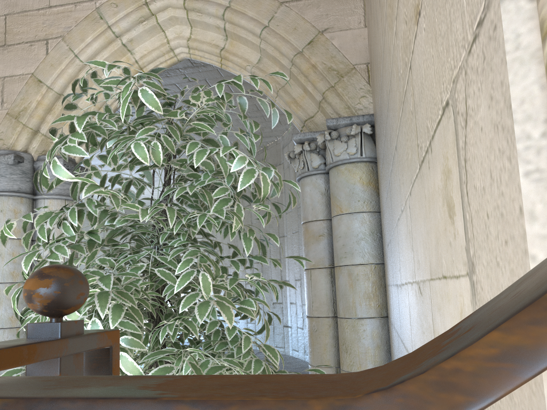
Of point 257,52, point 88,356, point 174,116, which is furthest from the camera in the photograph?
point 257,52

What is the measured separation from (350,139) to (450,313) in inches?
70.5

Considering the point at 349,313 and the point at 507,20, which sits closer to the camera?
the point at 507,20

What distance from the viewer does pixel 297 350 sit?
264 inches

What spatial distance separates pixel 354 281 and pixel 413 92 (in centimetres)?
156

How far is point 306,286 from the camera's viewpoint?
2.33 meters

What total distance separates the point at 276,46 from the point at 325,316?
4.41ft

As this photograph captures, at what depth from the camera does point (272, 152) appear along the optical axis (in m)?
7.65

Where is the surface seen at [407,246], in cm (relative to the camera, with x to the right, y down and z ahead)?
(23, 3, 81)

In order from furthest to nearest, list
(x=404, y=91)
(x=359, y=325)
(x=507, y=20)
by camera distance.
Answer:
(x=359, y=325)
(x=404, y=91)
(x=507, y=20)

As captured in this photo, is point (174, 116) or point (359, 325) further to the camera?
point (359, 325)

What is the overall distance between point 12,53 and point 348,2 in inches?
73.7

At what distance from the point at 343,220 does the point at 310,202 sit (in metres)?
0.26

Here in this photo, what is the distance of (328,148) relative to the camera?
2201mm

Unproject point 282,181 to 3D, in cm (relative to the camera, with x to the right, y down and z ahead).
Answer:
(2, -11, 109)

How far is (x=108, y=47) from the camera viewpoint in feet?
8.58

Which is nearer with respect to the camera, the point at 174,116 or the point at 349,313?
the point at 174,116

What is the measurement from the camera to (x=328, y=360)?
221cm

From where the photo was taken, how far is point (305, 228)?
2.36m

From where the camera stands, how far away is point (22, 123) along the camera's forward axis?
2596 millimetres

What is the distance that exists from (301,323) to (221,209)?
5846 millimetres

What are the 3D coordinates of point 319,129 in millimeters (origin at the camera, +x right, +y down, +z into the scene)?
(233, -496, 2416)

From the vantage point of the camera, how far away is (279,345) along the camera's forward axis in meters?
7.28
